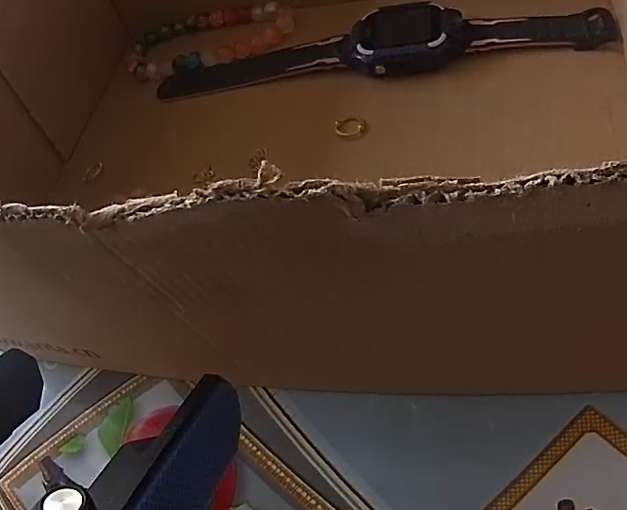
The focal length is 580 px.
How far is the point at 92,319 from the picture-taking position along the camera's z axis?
16.1cm

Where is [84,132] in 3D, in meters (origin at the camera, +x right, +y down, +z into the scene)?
(-0.136, -0.067, 0.313)

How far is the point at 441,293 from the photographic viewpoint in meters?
0.11

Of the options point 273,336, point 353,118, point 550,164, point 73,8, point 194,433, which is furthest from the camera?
point 73,8

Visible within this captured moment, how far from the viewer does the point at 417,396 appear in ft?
0.59

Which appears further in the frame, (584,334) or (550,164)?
(550,164)

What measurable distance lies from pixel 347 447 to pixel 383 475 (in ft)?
0.05

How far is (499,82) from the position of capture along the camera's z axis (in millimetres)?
235

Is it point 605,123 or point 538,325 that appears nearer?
point 538,325

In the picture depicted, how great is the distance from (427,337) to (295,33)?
217 millimetres

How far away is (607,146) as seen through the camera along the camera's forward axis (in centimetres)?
20.2

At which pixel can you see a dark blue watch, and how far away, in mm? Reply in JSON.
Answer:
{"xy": [397, 41], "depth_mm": 247}

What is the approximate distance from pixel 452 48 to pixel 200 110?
12.9cm

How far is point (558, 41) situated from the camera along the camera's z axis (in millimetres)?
233

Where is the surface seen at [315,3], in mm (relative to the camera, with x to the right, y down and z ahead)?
(-4, -139, 304)

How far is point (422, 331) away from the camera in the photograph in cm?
12.8

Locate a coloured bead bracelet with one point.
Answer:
(209, 41)

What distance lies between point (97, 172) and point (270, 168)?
10.5cm

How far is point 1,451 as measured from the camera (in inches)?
8.75
